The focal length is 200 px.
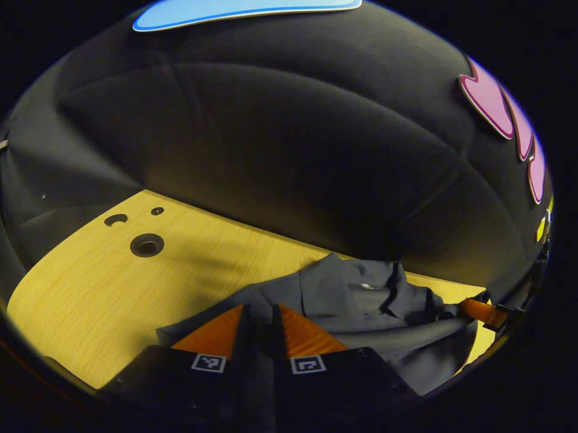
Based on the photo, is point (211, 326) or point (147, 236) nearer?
point (211, 326)

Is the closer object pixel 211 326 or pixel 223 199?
pixel 211 326

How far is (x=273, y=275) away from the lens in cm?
25.1

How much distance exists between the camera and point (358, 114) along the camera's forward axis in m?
0.145

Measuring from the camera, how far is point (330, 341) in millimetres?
81

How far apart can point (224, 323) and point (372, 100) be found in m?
0.229

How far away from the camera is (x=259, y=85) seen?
0.455ft

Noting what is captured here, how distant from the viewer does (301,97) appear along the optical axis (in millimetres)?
143

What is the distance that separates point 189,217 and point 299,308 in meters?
0.240

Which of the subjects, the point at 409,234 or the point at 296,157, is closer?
the point at 296,157

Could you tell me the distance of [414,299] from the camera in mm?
249

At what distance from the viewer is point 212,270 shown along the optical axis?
0.745 feet

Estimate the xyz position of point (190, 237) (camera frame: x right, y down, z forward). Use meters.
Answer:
(-0.147, 0.037, 0.262)

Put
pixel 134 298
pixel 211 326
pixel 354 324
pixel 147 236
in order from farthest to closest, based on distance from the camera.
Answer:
1. pixel 147 236
2. pixel 354 324
3. pixel 134 298
4. pixel 211 326

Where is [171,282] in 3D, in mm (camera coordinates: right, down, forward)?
(-139, 92, 189)

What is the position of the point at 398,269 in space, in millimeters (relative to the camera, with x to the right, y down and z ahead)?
(193, 102, 286)

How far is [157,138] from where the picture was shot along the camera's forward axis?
0.657 ft

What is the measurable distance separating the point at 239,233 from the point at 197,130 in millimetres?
187

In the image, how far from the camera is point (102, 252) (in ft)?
0.591

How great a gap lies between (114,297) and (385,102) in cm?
36.9

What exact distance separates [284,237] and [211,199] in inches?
5.43

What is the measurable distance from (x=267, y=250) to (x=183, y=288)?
13.8cm

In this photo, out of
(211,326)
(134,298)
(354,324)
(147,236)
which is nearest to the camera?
(211,326)
